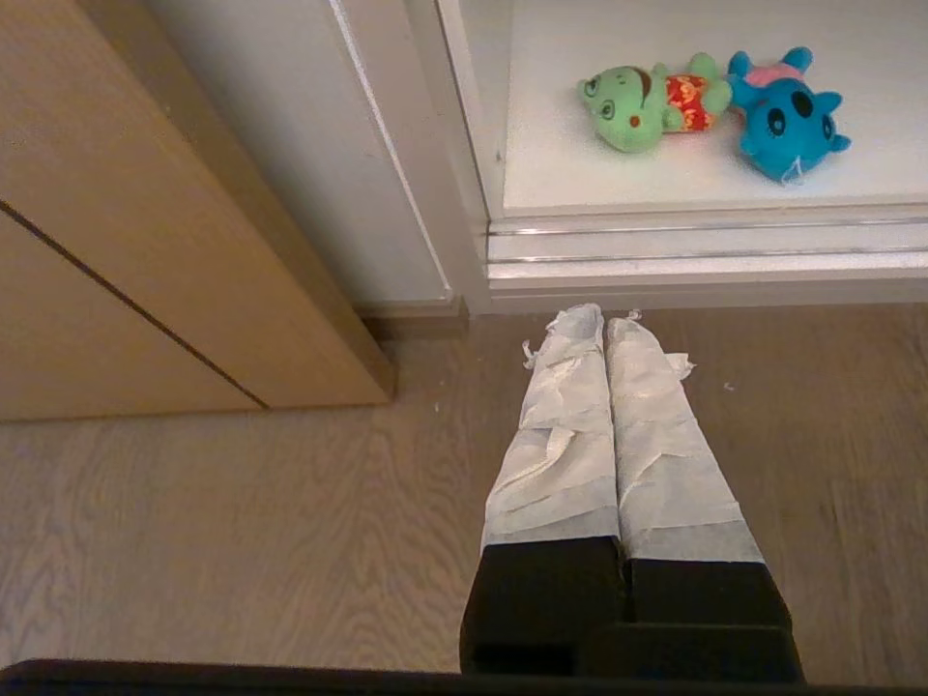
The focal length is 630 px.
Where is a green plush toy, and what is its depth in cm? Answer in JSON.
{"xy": [638, 114], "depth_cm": 77.2}
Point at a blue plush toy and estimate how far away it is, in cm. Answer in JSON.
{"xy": [789, 141], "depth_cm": 74.3}
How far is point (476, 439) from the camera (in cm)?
77.9
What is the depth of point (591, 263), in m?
0.792
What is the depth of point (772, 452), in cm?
74.2
